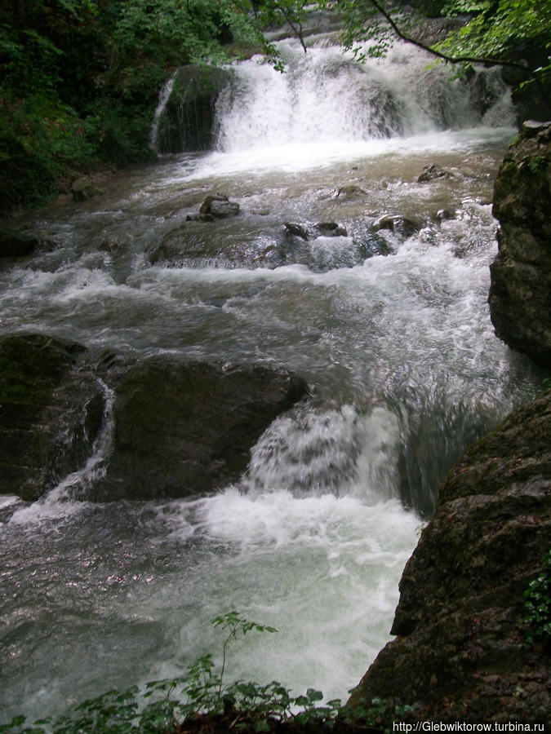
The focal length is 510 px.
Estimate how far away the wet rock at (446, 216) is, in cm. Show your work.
Opposite edges: (433, 218), (455, 212)
Real span ≈ 36.8 cm
Apparent span = √((455 - 433)² + (218 - 212)²) = 23 px
Depth = focal length × real span / apparent span = 510 × 36.8 / 23 = 816.0 cm
